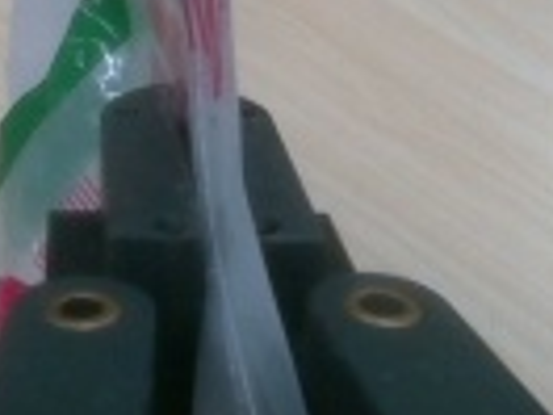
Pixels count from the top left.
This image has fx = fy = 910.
From the camera's point of view, which is nearer: the spot at 161,136 or the spot at 492,274?
the spot at 161,136
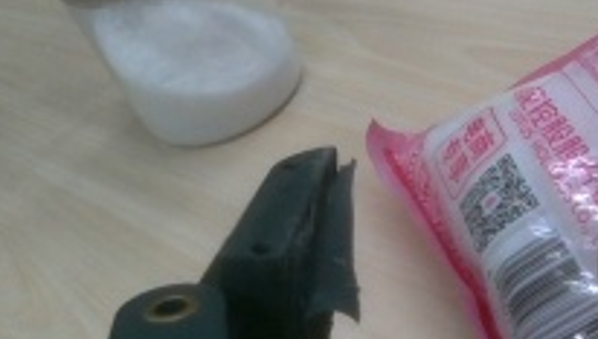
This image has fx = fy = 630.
From the camera's point of view, which is nearer: the spot at 7,239 or the spot at 280,221?
the spot at 280,221
